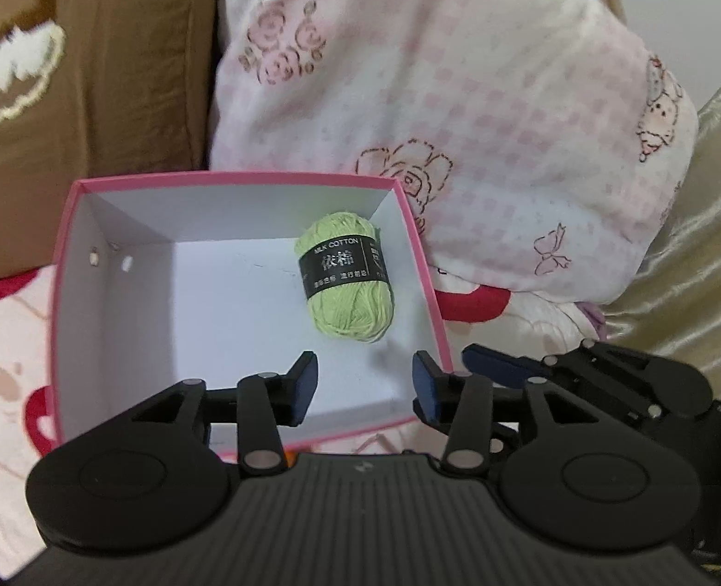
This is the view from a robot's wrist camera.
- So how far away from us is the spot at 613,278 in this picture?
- Approx. 0.408 m.
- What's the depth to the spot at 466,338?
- Approx. 0.383 m.
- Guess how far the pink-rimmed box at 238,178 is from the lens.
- Approx. 0.247 m.
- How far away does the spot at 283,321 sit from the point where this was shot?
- Approx. 0.326 m.
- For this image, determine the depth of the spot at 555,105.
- Approx. 0.255 m.
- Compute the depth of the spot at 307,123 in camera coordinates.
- Approx. 0.268 m.
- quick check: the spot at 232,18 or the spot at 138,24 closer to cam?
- The spot at 138,24.
